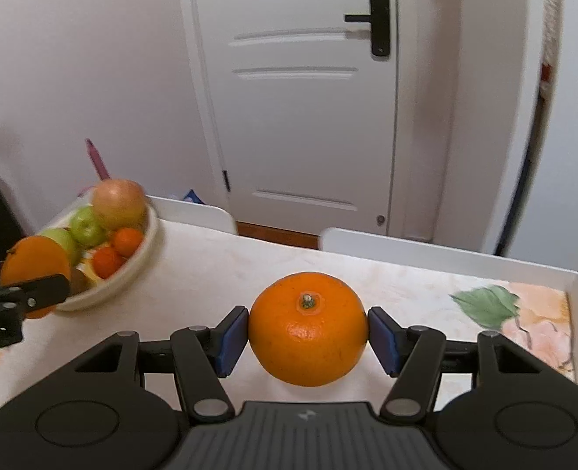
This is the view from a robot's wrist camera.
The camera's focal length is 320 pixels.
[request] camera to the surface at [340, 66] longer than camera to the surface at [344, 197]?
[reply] no
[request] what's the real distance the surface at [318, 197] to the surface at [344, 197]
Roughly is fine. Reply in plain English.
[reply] Close to 12 cm.
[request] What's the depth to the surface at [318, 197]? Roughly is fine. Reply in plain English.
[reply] Estimated at 141 cm.
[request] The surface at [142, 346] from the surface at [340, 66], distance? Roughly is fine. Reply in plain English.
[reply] Estimated: 113 cm.
